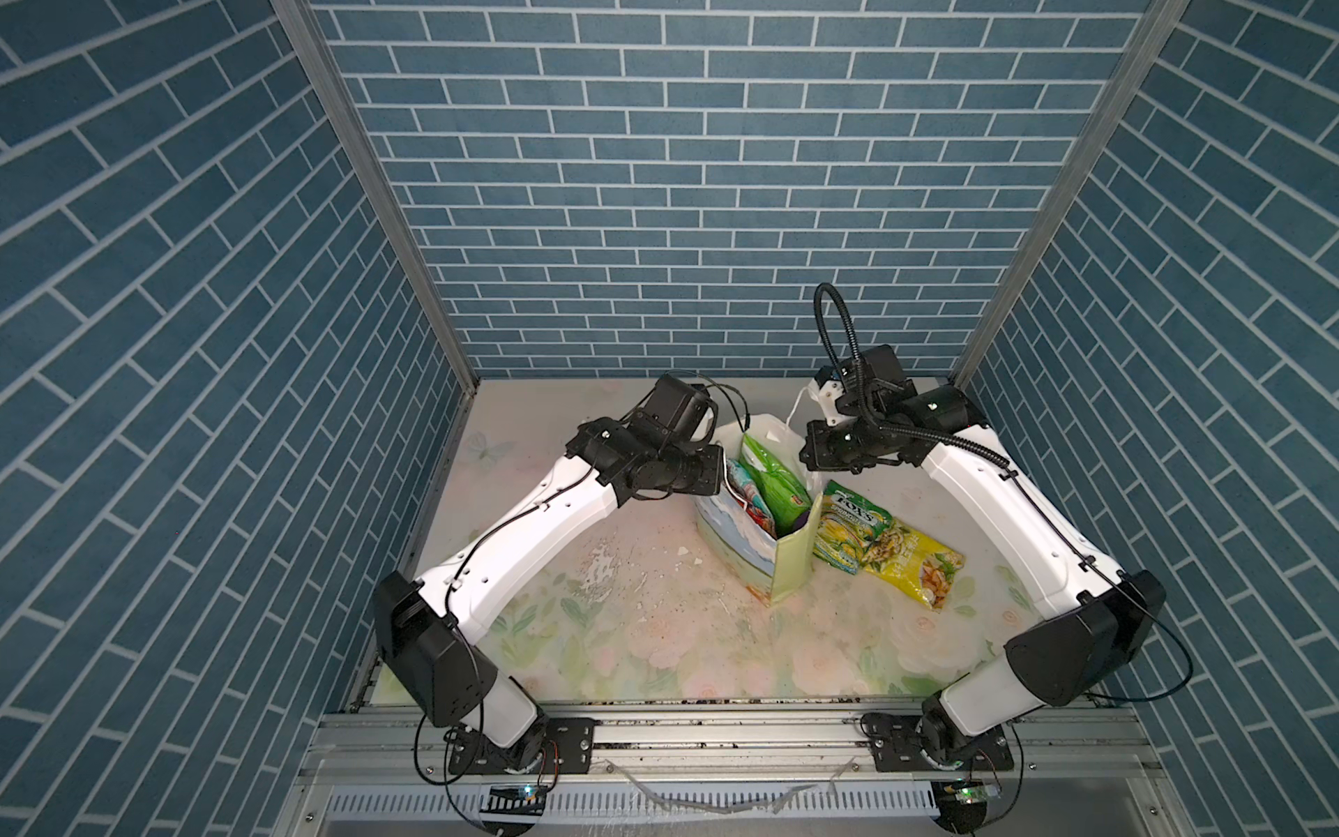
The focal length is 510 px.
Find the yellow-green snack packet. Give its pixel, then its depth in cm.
(899, 554), 91.2 cm
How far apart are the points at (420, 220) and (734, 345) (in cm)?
67.6
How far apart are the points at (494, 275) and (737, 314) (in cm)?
51.1
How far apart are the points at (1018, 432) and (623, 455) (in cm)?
91.8
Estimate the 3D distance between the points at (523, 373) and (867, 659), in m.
0.971
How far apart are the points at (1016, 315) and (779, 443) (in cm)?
63.8
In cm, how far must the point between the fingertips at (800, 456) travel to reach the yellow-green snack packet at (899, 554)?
29.9
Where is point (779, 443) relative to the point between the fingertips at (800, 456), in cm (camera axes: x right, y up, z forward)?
-2.4, 1.7, 5.5
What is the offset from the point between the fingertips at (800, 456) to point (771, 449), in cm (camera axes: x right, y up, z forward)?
-3.3, 0.7, 7.8
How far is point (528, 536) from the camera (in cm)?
46.0
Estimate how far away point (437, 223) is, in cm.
96.4
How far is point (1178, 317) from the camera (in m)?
0.705
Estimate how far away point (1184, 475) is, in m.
0.695
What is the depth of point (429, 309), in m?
1.081
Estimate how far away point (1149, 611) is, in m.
0.425
